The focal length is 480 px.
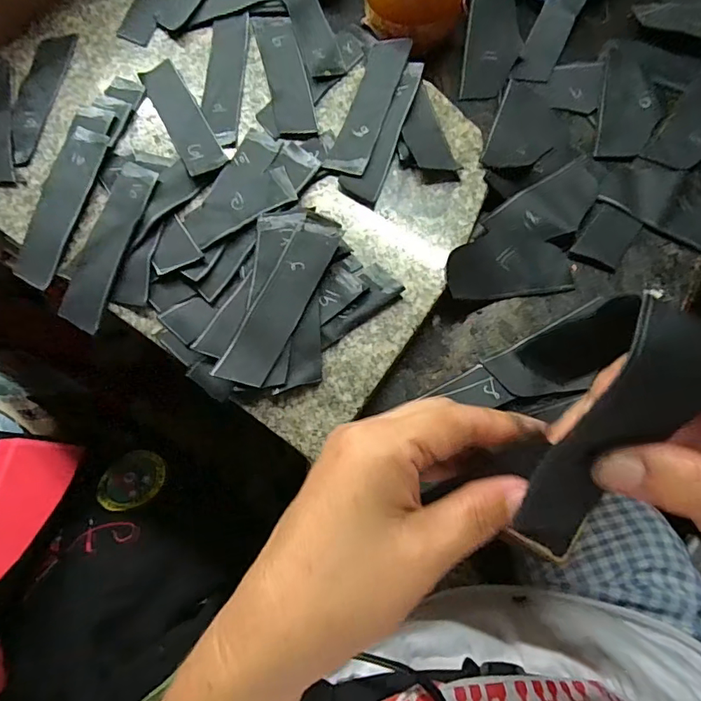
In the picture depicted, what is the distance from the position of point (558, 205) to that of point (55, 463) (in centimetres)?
48.6

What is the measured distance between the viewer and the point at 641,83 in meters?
0.367

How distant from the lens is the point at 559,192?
0.339 m

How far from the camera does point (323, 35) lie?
0.373 meters

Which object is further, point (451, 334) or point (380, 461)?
point (451, 334)

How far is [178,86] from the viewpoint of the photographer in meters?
0.364

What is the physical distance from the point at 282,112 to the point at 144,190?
115 mm

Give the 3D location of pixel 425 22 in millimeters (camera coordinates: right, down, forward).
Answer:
(57, -248, 362)

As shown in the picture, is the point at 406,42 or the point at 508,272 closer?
the point at 508,272

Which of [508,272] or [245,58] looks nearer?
[508,272]

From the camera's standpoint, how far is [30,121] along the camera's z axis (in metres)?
0.357

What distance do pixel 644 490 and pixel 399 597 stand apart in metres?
0.090

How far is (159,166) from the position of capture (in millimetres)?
335

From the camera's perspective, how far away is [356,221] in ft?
1.066

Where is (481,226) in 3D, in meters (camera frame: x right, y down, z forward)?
(0.090, -0.085, 0.329)

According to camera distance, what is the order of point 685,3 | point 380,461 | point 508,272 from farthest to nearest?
point 685,3 > point 508,272 > point 380,461

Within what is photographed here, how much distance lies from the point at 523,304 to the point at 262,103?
0.792 ft

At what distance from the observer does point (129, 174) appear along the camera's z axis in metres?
0.331

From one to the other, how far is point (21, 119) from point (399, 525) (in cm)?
39.8

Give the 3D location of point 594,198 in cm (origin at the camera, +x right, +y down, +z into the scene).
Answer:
(17.4, -10.8, 34.0)

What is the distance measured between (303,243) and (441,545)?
20.2 centimetres

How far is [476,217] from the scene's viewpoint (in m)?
0.322

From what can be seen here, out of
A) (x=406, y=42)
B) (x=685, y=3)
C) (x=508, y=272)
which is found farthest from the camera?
(x=685, y=3)
